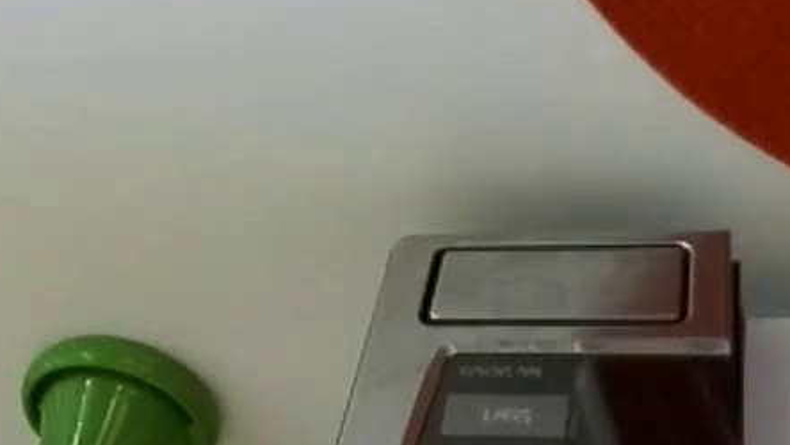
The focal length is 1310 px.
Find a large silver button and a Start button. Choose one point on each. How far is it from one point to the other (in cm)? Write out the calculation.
Large silver button: at (557, 283), depth ≈ 32.2 cm
Start button: at (506, 413), depth ≈ 29.5 cm
Offset across the image ≈ 3.3 cm
Depth offset = 32.2 - 29.5 = 2.7 cm
Total distance = sqrt(offset across the image^2 + depth offset^2) = sqrt(3.3^2 + 2.7^2) = 4.3 cm
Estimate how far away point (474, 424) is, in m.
0.294
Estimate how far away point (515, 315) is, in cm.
31.7
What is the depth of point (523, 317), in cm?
31.5
